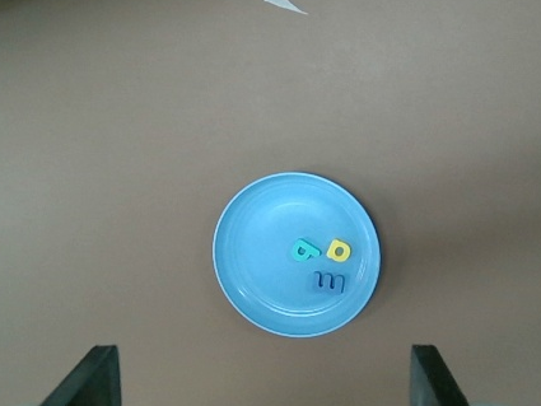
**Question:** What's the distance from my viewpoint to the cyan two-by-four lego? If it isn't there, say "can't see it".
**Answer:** can't see it

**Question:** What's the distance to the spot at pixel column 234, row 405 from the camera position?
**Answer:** 65.7 cm

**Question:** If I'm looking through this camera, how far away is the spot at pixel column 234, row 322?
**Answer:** 63.7 cm

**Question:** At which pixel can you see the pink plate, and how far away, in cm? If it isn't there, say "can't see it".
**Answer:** can't see it

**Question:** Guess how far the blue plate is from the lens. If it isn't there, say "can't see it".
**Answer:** 60.6 cm

